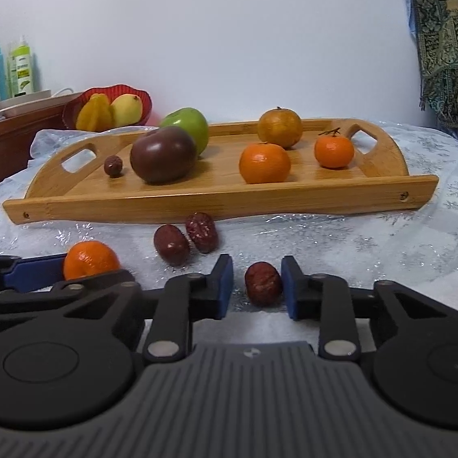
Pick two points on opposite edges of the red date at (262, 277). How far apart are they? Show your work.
Physical size: about 2.1 cm
Opposite edges: (261, 261), (265, 307)
Size in pixels = sqrt((265 - 261)^2 + (307 - 261)^2) = 46 px
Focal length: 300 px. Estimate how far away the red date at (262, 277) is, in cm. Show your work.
Depth = focal length * physical size / size in pixels = 300 * 2.1 / 46 = 13.7 cm
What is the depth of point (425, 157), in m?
0.336
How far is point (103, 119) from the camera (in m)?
0.564
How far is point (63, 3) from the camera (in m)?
0.658
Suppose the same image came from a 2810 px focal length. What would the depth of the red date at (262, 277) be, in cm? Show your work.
Depth = focal length * physical size / size in pixels = 2810 * 2.1 / 46 = 128.3 cm
